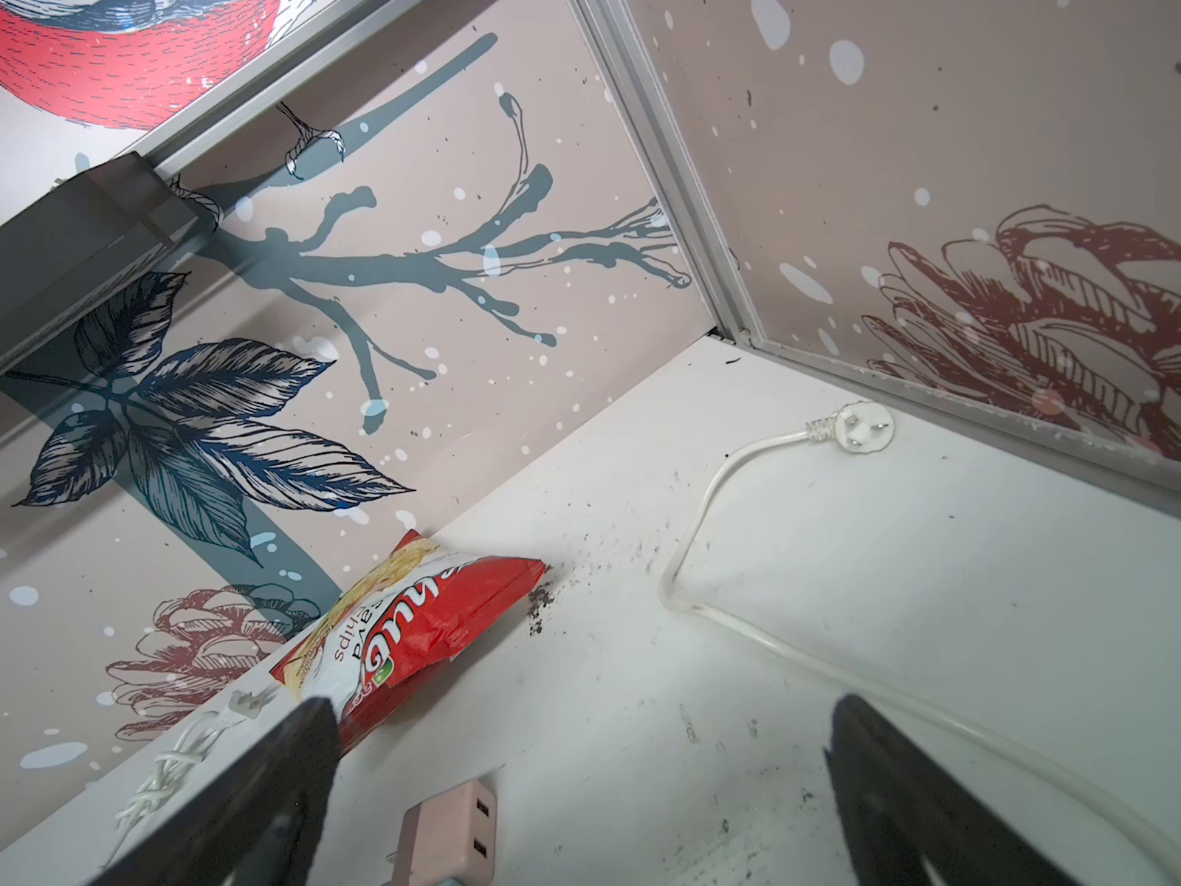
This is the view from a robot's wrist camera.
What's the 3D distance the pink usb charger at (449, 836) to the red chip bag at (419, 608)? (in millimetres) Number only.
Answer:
141
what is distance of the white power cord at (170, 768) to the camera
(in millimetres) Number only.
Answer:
487
